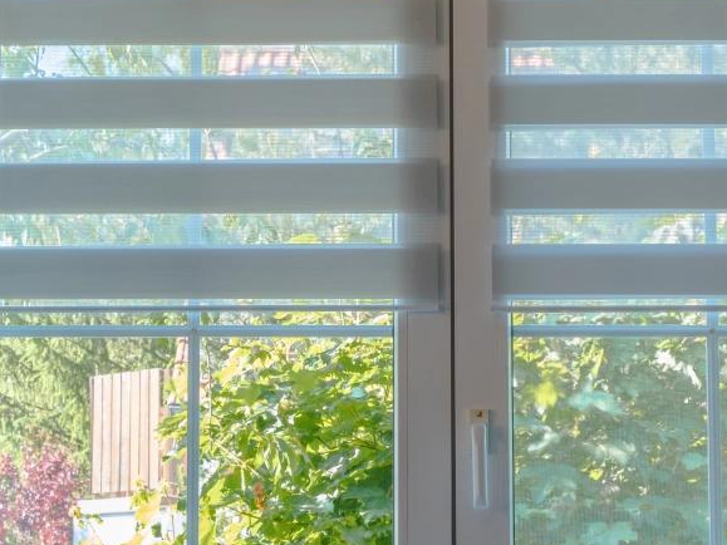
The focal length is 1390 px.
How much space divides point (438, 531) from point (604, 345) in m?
0.38

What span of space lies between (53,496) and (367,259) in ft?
1.98

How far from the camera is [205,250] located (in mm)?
2079

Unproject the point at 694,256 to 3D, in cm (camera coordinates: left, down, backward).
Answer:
(-49, -2, -204)

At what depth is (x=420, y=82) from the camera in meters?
2.10

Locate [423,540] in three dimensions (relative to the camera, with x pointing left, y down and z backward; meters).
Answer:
(-0.09, 0.40, -2.08)

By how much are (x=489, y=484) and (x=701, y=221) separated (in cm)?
51

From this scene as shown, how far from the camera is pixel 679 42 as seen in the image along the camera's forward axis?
2.08m

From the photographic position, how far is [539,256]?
2.06 m

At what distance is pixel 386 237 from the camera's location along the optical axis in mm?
2093

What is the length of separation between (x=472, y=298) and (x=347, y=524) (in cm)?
39

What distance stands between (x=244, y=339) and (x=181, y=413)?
147mm

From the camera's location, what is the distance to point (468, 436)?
208 cm

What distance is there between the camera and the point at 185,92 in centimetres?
210

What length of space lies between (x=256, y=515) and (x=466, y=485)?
322 millimetres

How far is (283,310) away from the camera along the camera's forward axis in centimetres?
214

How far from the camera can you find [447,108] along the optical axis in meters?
2.10

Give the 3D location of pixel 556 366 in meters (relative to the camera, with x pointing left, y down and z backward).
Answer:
(-0.29, 0.14, -2.10)
